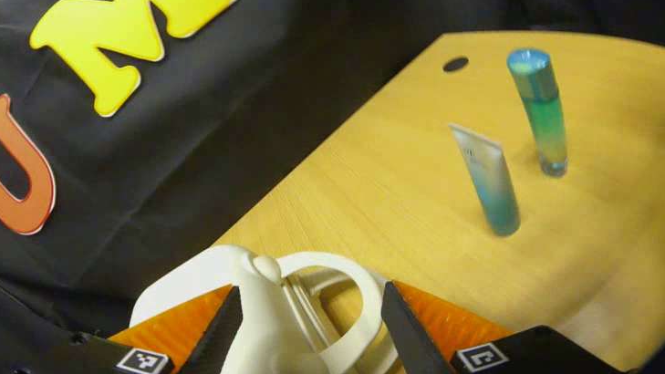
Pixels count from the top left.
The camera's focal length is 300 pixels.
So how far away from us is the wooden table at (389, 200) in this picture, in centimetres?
35.2 centimetres.
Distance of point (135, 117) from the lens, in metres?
0.397 metres.
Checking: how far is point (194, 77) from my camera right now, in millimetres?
409 millimetres.
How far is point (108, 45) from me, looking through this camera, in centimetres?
31.8 centimetres.
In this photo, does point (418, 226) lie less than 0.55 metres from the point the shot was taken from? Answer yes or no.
Yes.
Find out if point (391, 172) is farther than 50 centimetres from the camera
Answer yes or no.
No.
